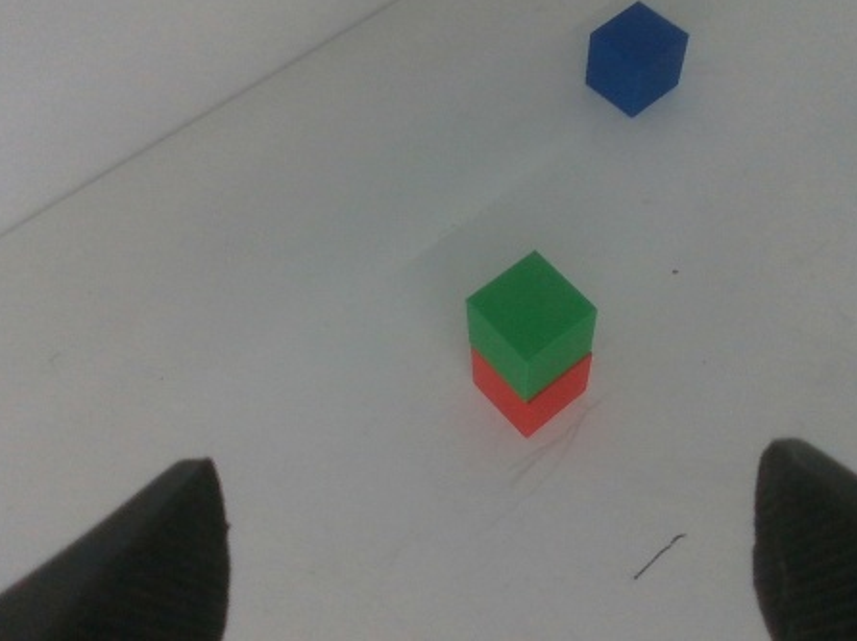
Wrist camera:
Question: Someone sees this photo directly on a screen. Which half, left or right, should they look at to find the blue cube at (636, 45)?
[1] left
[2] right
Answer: 2

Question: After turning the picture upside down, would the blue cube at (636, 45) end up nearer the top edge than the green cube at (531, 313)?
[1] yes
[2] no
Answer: 2

